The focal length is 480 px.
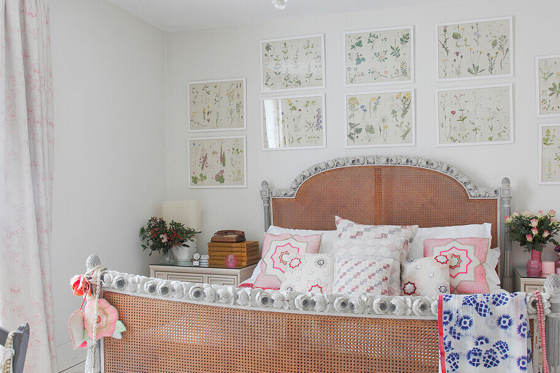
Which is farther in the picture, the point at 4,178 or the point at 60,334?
the point at 60,334

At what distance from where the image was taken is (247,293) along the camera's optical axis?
1905 mm

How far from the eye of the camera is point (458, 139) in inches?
149

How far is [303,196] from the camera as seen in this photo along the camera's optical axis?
13.2 ft

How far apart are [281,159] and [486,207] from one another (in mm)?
1692

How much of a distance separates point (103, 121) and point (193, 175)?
0.99 m

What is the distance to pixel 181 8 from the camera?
399cm

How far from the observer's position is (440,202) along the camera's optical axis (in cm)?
371

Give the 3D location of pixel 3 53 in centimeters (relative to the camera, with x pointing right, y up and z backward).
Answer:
(-152, 73, -270)

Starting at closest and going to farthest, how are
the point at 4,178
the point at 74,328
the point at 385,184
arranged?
the point at 74,328 → the point at 4,178 → the point at 385,184

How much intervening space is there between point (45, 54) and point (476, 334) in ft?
9.38

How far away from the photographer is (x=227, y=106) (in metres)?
4.36

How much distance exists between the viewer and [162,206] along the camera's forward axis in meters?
4.31

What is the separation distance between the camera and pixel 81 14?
353cm

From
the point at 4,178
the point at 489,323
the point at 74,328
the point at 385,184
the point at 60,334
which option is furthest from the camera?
the point at 385,184

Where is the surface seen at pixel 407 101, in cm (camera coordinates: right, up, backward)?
(102, 68, -389)

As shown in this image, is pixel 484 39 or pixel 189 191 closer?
pixel 484 39

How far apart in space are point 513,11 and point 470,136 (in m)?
0.98

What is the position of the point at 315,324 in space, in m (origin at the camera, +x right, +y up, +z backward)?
(0.14, -0.53, -1.85)

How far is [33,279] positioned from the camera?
2.77 m

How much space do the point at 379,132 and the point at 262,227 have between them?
1.29 metres

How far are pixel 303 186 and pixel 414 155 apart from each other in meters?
0.93

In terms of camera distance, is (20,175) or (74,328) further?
(20,175)
